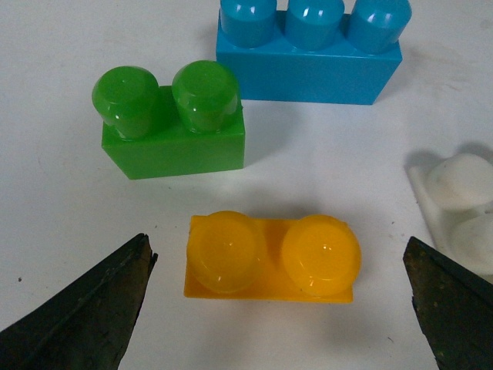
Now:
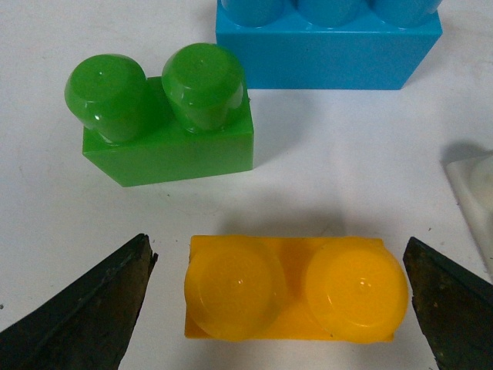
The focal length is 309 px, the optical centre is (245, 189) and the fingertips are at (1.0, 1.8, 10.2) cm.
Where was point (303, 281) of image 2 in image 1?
[281, 250]
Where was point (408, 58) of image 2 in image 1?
[377, 79]
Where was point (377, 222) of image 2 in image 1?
[348, 215]
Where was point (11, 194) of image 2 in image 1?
[30, 183]
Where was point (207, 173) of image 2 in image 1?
[204, 169]
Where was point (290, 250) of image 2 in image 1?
[272, 231]
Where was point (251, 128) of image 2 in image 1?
[243, 131]
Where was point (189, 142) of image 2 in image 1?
[191, 140]
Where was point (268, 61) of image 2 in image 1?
[259, 76]
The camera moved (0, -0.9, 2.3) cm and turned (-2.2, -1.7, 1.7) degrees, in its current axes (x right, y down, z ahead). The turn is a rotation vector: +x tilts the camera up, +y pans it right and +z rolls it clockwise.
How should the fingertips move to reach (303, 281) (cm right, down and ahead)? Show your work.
Same point in image 1: (281, 250)
Lens distortion: small
Without the rotation = (281, 250) rotated by (2.2, 1.7, -1.7) degrees = (292, 237)
Parallax in y = 237 - 281 = -44 px
Pixels from centre = 237 - 189 = 48 px
Depth = (focal length * move down - pixels from centre * move ahead) / parallax = (309 * (-0.9) - 48 * 2.3) / (-44) = (-278.1 - 110.4) / (-44) = -388.5 / (-44) = 8.8 cm
Right of the camera = (x - centre x) * depth / focal length = (303 - 245) * 8.8 / 309 = 1.7 cm
Down from the camera = (y - centre y) * depth / focal length = (281 - 189) * 8.8 / 309 = 2.6 cm
From the fingertips = (right, down, depth) - fingertips = (1.7, 2.6, 8.8) - (1.0, 1.8, 10.2) = (0.7, 0.8, -1.4) cm
Is that point where the fingertips would close? yes
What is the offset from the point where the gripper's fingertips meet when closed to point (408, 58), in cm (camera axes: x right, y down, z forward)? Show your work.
Same point in image 1: (377, 79)
Lens distortion: small
Without the rotation = (377, 79) rotated by (2.2, 1.7, -1.7) degrees = (386, 60)
Parallax in x = 386 - 408 = -22 px
Pixels from centre = 386 - 245 = 141 px
Depth = (focal length * move right - pixels from centre * move ahead) / parallax = (309 * 0 - 141 * 2.3) / (-22) = (0 - 324.3) / (-22) = -324.3 / (-22) = 14.7 cm
Right of the camera ~ 7.9 cm
Down from the camera ~ -6.3 cm
From the fingertips = (right, down, depth) - fingertips = (7.9, -6.3, 14.7) - (1.0, 1.8, 10.2) = (6.9, -8.1, 4.5) cm
Is that point where the fingertips would close? no
